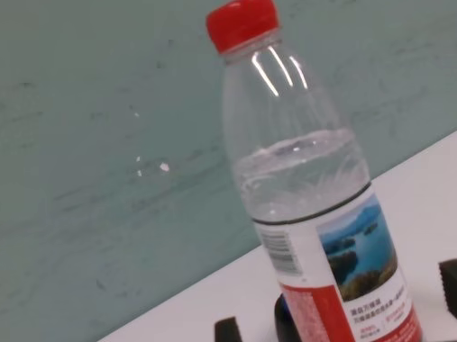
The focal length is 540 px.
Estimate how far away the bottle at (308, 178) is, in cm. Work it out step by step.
Actual size: about 6.1 cm
Edge pixels: (244, 204), (363, 157)
Apparent size = sqrt((363 - 244)^2 + (204 - 157)^2) = 128 px
Depth = focal length * actual size / apparent size = 540 * 6.1 / 128 = 25.7 cm
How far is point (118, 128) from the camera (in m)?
0.516
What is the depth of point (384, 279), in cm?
26.2
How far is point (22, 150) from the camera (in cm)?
47.8
